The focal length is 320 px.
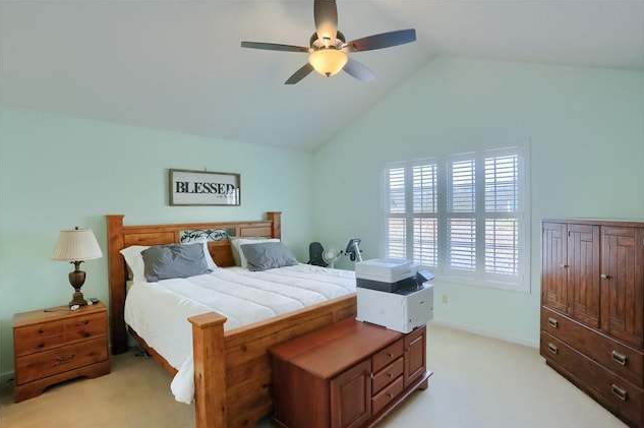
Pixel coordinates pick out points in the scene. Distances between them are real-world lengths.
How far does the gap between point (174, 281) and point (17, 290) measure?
1.30 meters

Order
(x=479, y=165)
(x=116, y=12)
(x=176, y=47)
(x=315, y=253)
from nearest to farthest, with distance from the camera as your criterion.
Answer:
(x=116, y=12), (x=176, y=47), (x=479, y=165), (x=315, y=253)

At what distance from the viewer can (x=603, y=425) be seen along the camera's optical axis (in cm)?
212

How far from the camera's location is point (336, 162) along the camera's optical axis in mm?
5074

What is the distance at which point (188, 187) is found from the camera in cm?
388

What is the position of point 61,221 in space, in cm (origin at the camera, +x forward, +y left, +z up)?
(303, 248, -7)

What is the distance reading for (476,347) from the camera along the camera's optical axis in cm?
334

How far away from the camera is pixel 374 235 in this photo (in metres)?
4.58

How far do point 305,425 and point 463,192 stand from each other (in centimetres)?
303

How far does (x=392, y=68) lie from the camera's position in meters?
3.84

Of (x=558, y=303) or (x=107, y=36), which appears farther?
(x=558, y=303)

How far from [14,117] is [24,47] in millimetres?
782

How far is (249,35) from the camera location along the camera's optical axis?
2777 mm

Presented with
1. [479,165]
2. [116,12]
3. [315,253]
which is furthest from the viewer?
[315,253]

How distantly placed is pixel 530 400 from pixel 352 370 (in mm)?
1569

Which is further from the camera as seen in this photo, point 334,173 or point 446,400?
point 334,173

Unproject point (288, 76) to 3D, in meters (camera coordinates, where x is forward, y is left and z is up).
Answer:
(3.44, 0.36, 1.48)

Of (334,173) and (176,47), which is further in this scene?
(334,173)

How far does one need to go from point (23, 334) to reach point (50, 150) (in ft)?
5.35

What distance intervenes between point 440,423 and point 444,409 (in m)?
0.18

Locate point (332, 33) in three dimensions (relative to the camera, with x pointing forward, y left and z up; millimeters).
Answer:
(2061, -65, 1170)

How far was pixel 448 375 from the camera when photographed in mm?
2770

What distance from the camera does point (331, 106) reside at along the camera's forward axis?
13.8 feet
